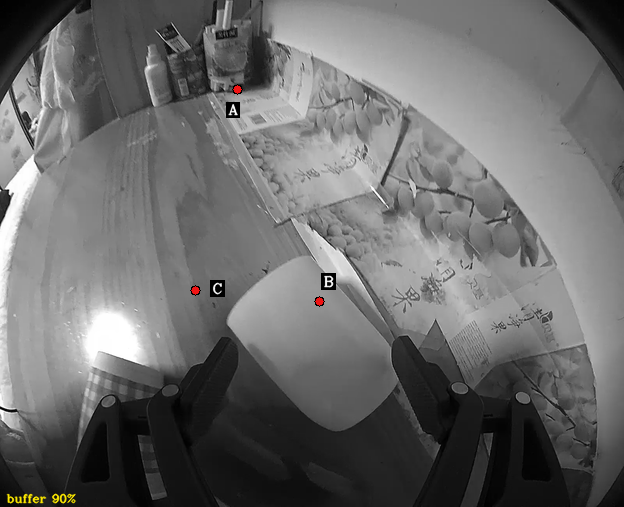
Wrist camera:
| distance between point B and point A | 40.8 centimetres |
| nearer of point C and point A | point C |
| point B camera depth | 12.7 centimetres |
